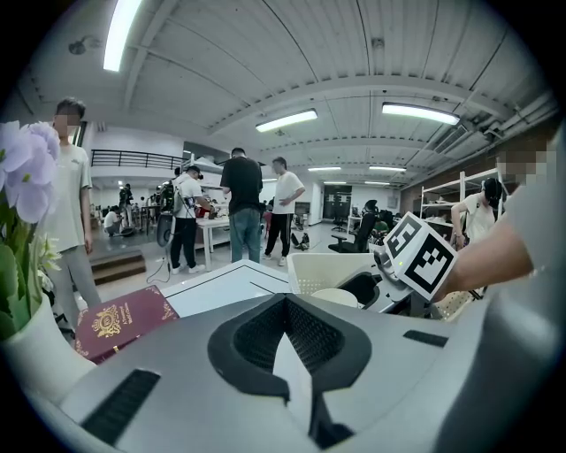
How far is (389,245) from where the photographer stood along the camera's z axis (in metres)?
0.16

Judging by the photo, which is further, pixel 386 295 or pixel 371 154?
pixel 371 154

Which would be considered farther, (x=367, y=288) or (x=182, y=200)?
(x=182, y=200)

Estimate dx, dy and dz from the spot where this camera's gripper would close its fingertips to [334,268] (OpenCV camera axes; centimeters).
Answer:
(11.7, 4.2, 19.4)

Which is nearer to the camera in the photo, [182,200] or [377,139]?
[182,200]

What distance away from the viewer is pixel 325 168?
4.47 metres

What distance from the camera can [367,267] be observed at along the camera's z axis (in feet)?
0.71

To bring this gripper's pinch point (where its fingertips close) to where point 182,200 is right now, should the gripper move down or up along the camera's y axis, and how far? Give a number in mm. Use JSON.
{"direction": "up", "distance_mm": 425}

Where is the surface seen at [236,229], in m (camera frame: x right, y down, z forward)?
(-0.508, 0.008, 1.421)

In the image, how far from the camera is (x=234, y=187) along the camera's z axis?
4.343 ft

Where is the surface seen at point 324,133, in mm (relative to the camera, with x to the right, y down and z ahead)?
(991, -2315, 2756)

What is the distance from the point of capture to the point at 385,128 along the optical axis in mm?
2034

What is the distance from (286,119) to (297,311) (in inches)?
102.10

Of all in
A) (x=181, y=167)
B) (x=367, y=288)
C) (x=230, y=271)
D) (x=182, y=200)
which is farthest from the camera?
(x=181, y=167)

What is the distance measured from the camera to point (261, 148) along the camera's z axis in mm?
3899

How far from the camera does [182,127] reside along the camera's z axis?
6.991 ft

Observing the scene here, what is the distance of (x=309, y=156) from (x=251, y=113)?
8.823 feet

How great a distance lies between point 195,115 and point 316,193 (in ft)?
15.10

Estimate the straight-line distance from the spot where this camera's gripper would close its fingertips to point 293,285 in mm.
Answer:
79

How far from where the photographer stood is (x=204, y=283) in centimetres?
37.8

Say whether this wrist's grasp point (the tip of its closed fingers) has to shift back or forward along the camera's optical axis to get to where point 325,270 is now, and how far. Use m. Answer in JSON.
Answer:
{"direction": "forward", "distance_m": 0.193}

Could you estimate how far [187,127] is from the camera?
220.6 centimetres

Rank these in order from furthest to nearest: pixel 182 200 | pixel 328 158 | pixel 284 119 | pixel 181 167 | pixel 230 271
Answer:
pixel 328 158 → pixel 181 167 → pixel 284 119 → pixel 182 200 → pixel 230 271

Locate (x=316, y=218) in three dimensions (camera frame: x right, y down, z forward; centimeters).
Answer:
(137.0, -44.8, 543.4)

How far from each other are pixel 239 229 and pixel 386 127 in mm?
3454

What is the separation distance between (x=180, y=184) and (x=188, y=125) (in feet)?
6.74

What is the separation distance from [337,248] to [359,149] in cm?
321.3
